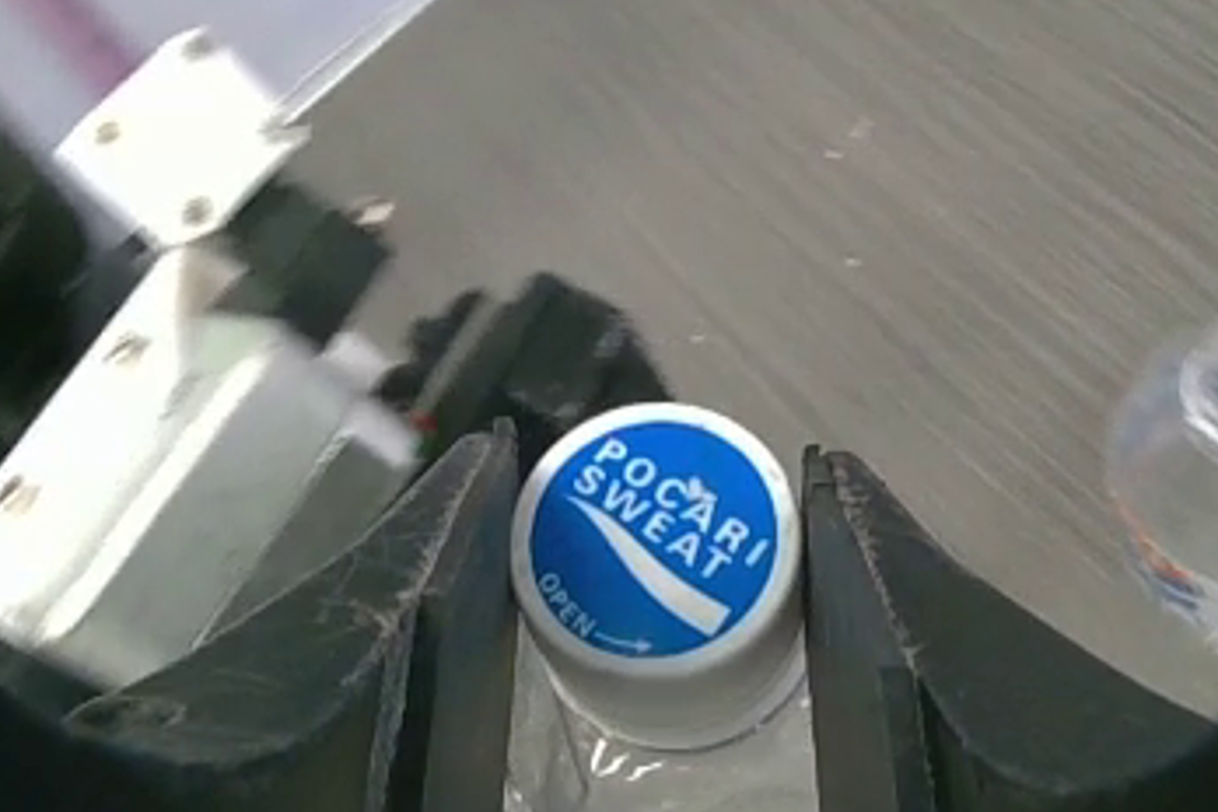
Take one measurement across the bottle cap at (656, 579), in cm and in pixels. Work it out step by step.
Physical size ~ 3.6 cm
Edges: (652, 404), (661, 746)
Apparent size = sqrt((661 - 652)**2 + (746 - 404)**2) = 342 px
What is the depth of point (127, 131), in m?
0.153
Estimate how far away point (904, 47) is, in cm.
61.6
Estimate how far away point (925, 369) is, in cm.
54.6
